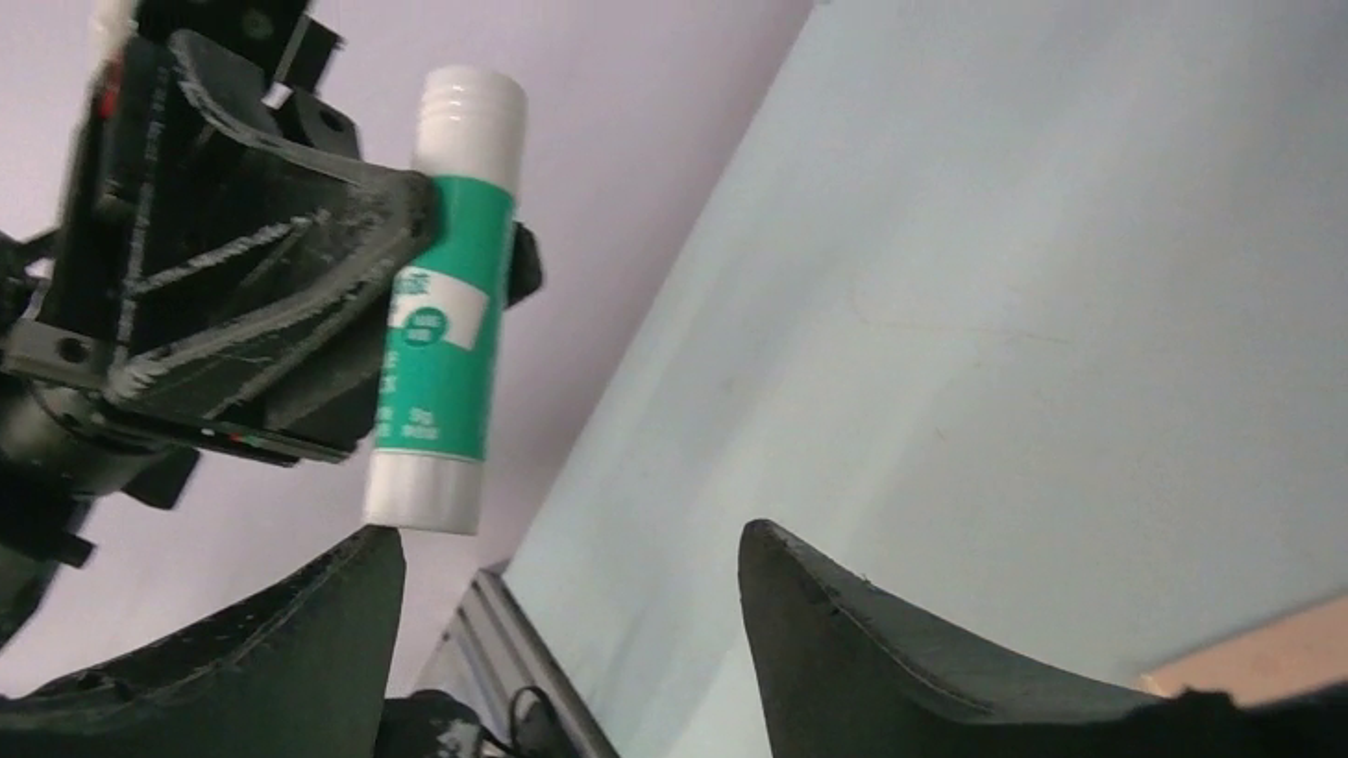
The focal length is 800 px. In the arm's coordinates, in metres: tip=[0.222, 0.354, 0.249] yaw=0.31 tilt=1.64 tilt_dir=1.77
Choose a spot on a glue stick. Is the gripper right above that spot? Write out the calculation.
Glue stick: at (452, 285)
Where the gripper would land: (567, 538)
Offset right in the image ≈ 0.025 m (measured parallel to the ground, though from here the point appears left of the landing spot)
Offset up in the image ≈ 0.019 m
Image right, in the arm's axes = (cos(yaw), sin(yaw)) = (cos(0.31), sin(0.31)) = (0.952, 0.305)
Image up, in the arm's axes = (-sin(yaw), cos(yaw)) = (-0.305, 0.952)
Move = offset right × image right + offset up × image up = 0.025 × (0.952, 0.305) + 0.019 × (-0.305, 0.952) = (0.018, 0.026) m
New position = tip + move = (0.222, 0.354) + (0.018, 0.026) = (0.240, 0.380) m
Length of the move = √(0.018² + 0.026²) = 0.032 m
Lined up (within 0.02 m)? 0.032 ≥ 0.02, so no
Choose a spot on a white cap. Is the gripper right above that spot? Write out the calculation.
White cap: at (474, 100)
Where the gripper would land: (567, 538)
Offset right in the image ≈ 0.045 m (measured parallel to the ground, though from here the point appears left of the landing spot)
Offset up in the image ≈ 0.044 m
Image right, in the arm's axes = (cos(yaw), sin(yaw)) = (cos(0.31), sin(0.31)) = (0.952, 0.305)
Image up, in the arm's axes = (-sin(yaw), cos(yaw)) = (-0.305, 0.952)
Move = offset right × image right + offset up × image up = 0.045 × (0.952, 0.305) + 0.044 × (-0.305, 0.952) = (0.029, 0.056) m
New position = tip + move = (0.222, 0.354) + (0.029, 0.056) = (0.251, 0.410) m
Length of the move = √(0.029² + 0.056²) = 0.063 m
Lined up (within 0.02 m)? 0.063 ≥ 0.02, so no
